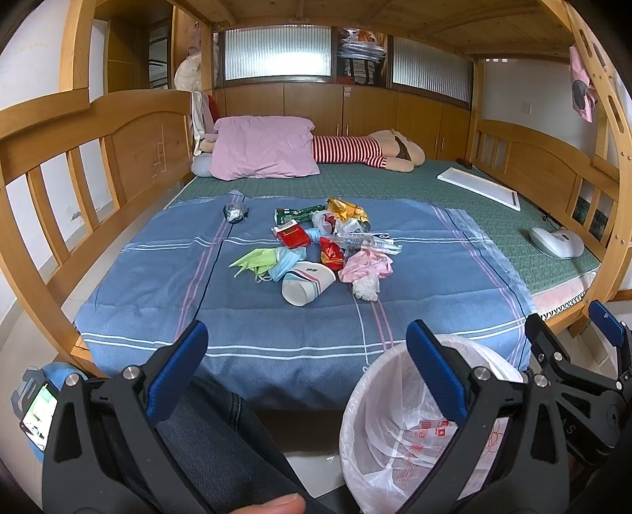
- Between the pink pillow at (263, 147) and the striped plush toy at (367, 150), what's closest to the camera?
Options: the pink pillow | the striped plush toy
- the pink pillow
- Between the white paper cup at (307, 282) and the point at (155, 108), what's closest to the camera?
Options: the point at (155, 108) | the white paper cup at (307, 282)
- the white paper cup at (307, 282)
- Between the gold wrapper at (346, 210) and the pink bag at (365, 264), what's closest to the camera?
Options: the gold wrapper | the pink bag
- the pink bag
- Between the white board at (480, 191) and the blue blanket at (277, 324), what's closest to the camera?
Options: the white board | the blue blanket
- the blue blanket
- Between the lone dark wrapper at (234, 214) and the red packet at (292, 235), what's closest to the camera?
Options: the lone dark wrapper | the red packet
- the red packet
- Between the point at (328, 138) and the point at (319, 287), what's closest to the camera?
Options: the point at (319, 287) | the point at (328, 138)
- the point at (319, 287)
